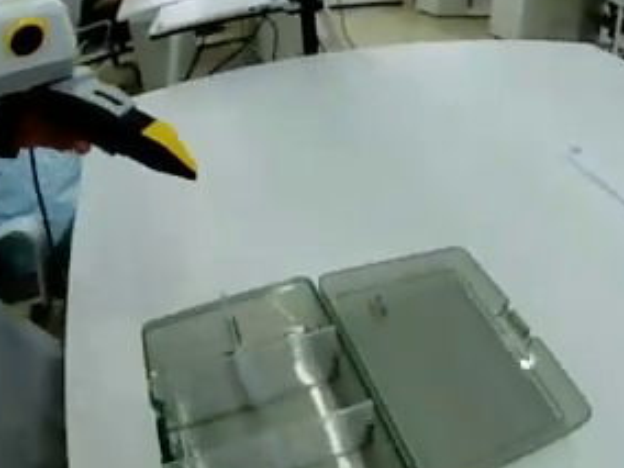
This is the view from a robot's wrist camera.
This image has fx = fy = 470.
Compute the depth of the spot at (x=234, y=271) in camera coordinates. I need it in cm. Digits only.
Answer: 37.7
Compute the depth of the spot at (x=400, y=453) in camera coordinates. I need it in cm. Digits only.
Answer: 20.3
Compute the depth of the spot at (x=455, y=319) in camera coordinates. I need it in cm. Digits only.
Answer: 28.9
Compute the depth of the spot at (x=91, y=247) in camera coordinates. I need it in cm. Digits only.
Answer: 42.8
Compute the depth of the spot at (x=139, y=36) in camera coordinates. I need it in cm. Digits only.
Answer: 251.1
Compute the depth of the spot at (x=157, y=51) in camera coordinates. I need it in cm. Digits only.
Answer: 255.6
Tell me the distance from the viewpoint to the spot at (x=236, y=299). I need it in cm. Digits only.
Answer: 28.9
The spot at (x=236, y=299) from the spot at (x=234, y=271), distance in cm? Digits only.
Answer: 9.0
